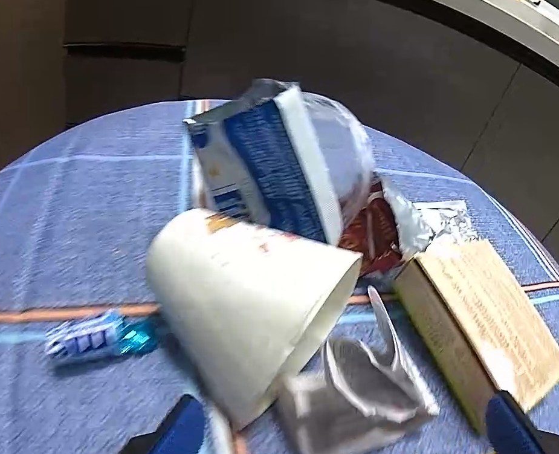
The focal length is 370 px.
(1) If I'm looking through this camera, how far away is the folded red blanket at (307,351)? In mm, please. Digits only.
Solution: not in the image
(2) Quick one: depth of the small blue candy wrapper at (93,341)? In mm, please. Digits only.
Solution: 149
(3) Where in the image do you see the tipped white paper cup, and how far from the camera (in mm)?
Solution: (250,305), 140 millimetres
